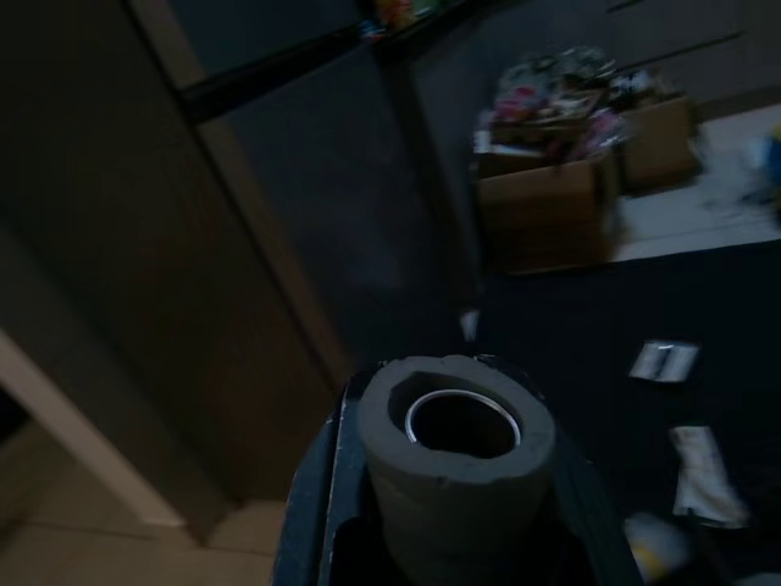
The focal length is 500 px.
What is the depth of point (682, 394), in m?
1.039
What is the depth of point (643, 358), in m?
1.154
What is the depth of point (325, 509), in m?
0.064
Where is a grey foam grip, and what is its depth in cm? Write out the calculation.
Position in the image: (448, 513)
Opposite edges: (369, 470), (548, 470)
Size in pixels = 548 − 369 = 179 px
True size ≈ 2.3 cm
Distance = focal length × true size / size in pixels = 500 × 2.3 / 179 = 6.4 cm
